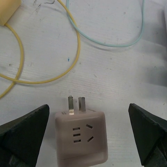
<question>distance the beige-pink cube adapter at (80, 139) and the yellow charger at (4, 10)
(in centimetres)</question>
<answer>About 17.7 centimetres.</answer>
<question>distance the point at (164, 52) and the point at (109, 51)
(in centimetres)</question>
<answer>About 11.7 centimetres.</answer>
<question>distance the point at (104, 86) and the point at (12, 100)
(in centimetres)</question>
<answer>About 13.0 centimetres.</answer>
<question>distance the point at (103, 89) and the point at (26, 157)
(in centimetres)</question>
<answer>About 13.9 centimetres.</answer>
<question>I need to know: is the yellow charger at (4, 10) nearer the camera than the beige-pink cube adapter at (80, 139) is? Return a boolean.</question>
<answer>False</answer>
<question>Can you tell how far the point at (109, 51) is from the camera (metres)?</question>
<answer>About 0.221 metres.</answer>
